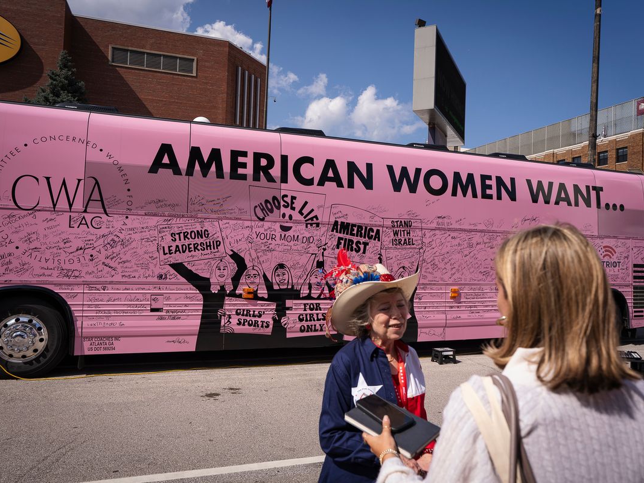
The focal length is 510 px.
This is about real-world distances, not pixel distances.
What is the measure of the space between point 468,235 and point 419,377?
6.73m

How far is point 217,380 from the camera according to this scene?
6.82 m

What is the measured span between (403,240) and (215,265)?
3.13 m

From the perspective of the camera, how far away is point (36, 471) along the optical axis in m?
3.90

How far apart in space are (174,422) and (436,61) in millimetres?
13304

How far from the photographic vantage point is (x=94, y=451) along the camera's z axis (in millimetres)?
4301

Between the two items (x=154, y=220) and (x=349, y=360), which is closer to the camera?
(x=349, y=360)

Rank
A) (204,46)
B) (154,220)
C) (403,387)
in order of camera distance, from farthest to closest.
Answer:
(204,46)
(154,220)
(403,387)

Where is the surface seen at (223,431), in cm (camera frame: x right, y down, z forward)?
(-94, 183, 485)

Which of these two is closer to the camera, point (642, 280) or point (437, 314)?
point (437, 314)

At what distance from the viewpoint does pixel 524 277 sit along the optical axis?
139 centimetres

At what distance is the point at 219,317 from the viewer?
23.6 ft

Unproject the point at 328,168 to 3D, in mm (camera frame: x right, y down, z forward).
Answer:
(94, -1138, 7922)

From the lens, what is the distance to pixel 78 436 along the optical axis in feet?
15.1

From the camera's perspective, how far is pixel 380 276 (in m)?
2.65

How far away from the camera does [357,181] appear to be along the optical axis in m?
8.09

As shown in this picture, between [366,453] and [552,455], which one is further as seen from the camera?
[366,453]

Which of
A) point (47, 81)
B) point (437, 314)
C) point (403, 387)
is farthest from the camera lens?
point (47, 81)

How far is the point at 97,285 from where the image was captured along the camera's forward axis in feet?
22.1

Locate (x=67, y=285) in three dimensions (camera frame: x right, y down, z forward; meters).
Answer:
(-3.33, 0.57, 6.61)

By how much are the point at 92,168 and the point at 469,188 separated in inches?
239

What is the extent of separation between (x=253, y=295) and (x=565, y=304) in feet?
20.7

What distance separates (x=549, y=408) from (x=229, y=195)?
256 inches
